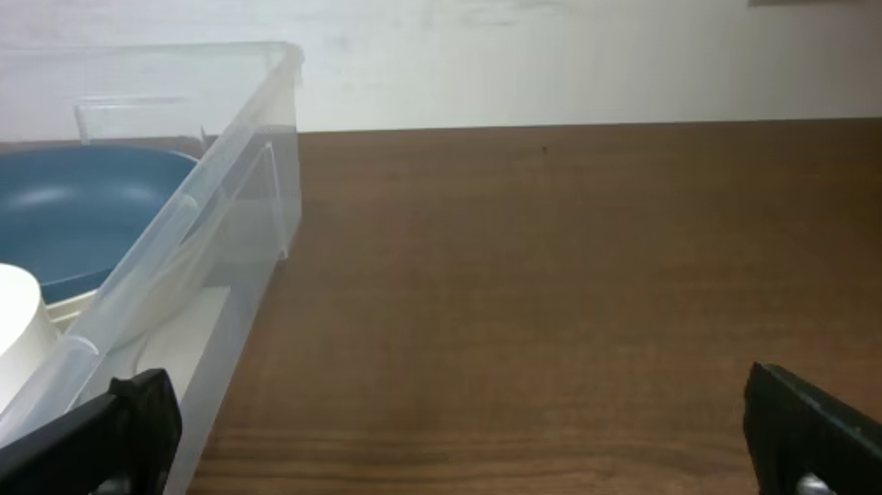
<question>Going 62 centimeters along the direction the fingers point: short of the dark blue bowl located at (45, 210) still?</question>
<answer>no</answer>
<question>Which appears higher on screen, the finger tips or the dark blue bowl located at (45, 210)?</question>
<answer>the dark blue bowl located at (45, 210)</answer>
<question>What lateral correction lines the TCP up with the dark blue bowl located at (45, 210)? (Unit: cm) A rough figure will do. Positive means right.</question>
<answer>-29</answer>
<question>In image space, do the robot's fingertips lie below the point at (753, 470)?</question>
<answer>no</answer>
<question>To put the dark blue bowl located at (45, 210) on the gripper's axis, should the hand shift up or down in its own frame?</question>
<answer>down</answer>
